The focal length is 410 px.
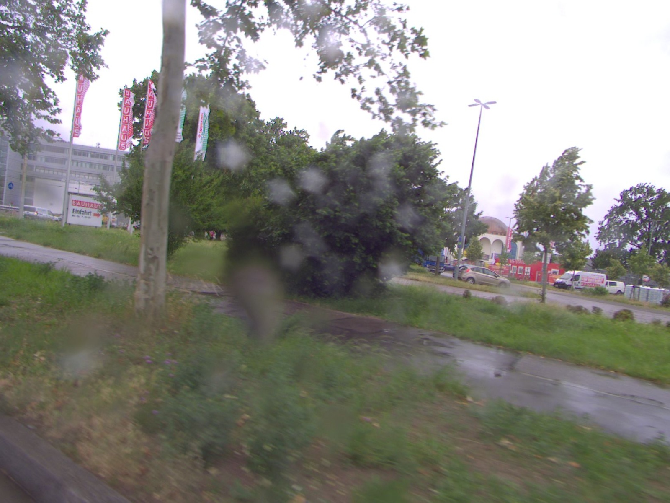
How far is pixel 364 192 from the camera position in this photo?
36.4ft

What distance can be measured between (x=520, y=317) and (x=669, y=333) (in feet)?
12.1

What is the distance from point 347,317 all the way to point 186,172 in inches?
429

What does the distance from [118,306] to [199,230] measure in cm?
1238

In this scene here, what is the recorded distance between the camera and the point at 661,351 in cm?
903

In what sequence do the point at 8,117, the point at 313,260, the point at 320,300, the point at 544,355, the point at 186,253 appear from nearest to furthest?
the point at 544,355 < the point at 320,300 < the point at 313,260 < the point at 8,117 < the point at 186,253

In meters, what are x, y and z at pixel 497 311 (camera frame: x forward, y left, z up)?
(13.30, -5.27, -1.87)

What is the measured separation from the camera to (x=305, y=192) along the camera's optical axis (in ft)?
38.7

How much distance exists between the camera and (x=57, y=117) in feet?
42.8

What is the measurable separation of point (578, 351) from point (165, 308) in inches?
296

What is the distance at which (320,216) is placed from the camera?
35.1 feet

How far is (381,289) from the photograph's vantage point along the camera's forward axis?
12.5 m

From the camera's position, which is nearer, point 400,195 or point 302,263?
point 400,195

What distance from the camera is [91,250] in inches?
702

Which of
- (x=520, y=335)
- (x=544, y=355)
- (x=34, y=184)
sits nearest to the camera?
(x=544, y=355)

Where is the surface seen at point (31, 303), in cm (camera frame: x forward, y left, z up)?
(662, 483, -80)

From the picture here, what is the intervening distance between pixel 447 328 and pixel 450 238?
72.4 feet

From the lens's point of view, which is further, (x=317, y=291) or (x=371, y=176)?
(x=317, y=291)

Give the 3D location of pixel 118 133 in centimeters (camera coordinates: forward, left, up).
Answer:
(3458, 1790, 933)

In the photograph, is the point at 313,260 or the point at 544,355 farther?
the point at 313,260

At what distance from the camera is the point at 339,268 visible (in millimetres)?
10997

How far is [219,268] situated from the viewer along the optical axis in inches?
632

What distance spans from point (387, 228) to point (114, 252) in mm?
12885
